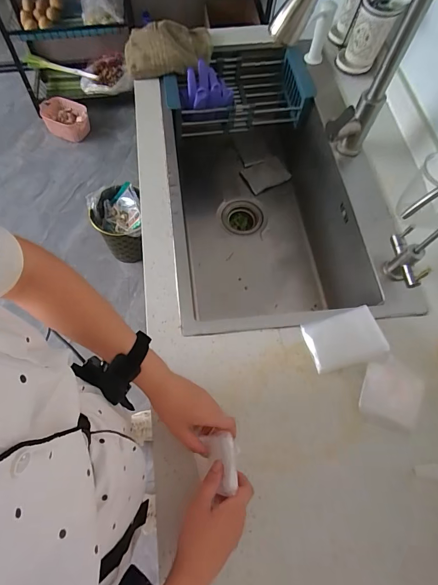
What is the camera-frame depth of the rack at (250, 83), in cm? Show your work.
Edge pixels: (162, 98), (313, 82)
True size parallel to the image plane ≈ 38.5 cm
Apparent size = sqrt((313 - 162)^2 + (98 - 82)^2) = 152 px
Focal length ≈ 340 px
Distance from the camera = focal length * true size / apparent size = 340 * 38.5 / 152 = 86.1 cm
